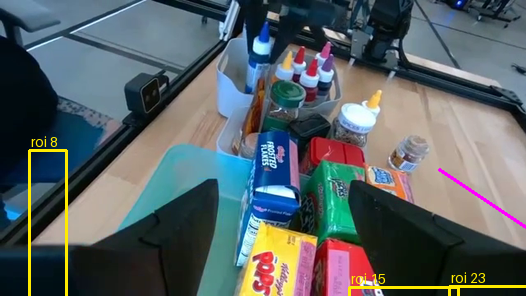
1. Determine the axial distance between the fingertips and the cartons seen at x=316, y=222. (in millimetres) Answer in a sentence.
Along the tool axis, the cartons seen at x=316, y=222 sits beyond the tool tip by 91 mm.
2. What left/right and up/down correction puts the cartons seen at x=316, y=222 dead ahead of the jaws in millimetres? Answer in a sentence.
The gripper is lined up with the cartons seen at x=316, y=222 once it moves 35 mm to the right and 82 mm down.
